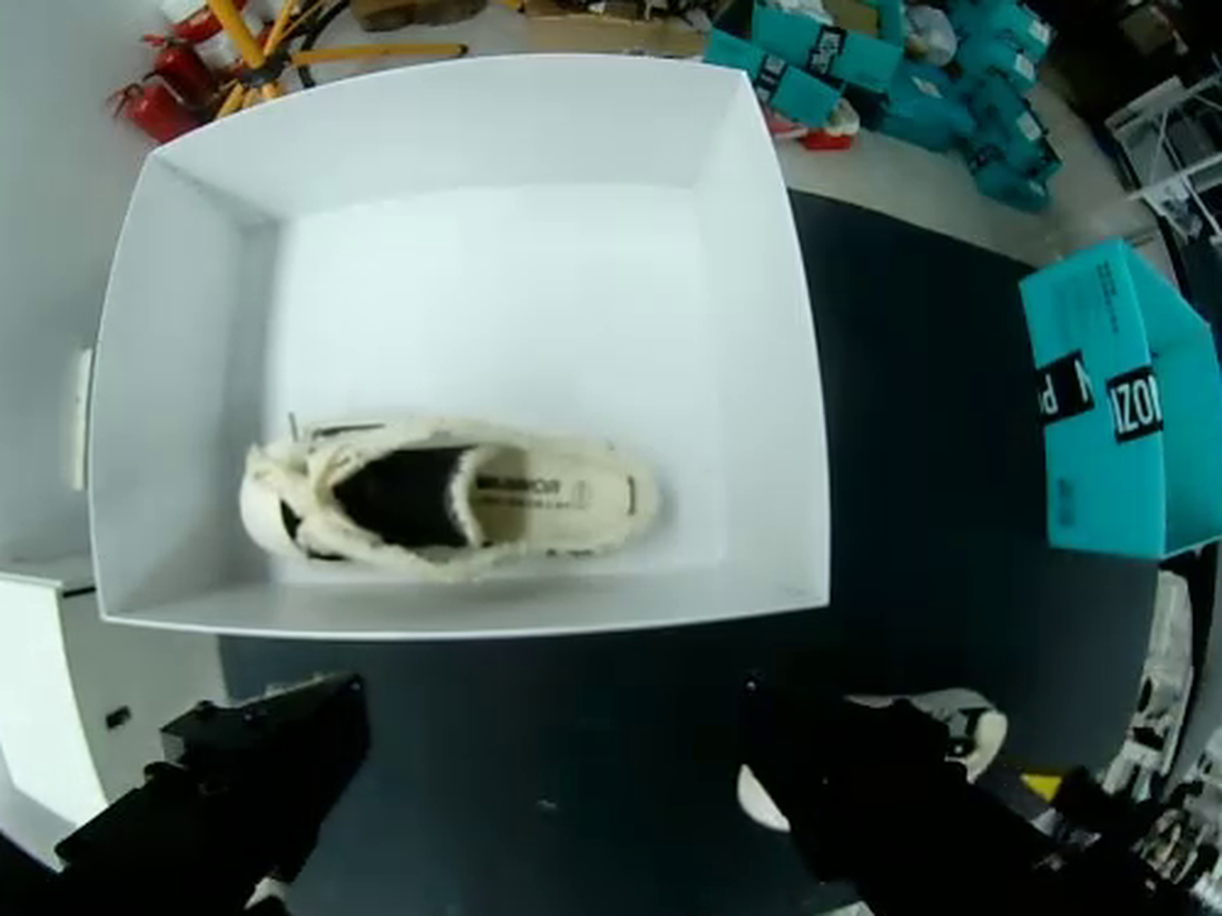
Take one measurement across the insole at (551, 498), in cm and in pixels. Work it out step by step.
True size ≈ 5.4 cm
Opposite edges: (547, 545), (556, 457)
Size in the image = √((556 - 547)² + (545 - 457)²) = 88 px
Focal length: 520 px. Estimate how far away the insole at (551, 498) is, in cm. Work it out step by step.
Distance from the camera = focal length · true size / size in the image = 520 · 5.4 / 88 = 31.9 cm
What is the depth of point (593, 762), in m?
0.347
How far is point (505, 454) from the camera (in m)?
0.318
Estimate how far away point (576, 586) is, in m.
0.303
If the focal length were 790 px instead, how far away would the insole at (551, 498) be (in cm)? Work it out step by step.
Distance from the camera = focal length · true size / size in the image = 790 · 5.4 / 88 = 48.5 cm
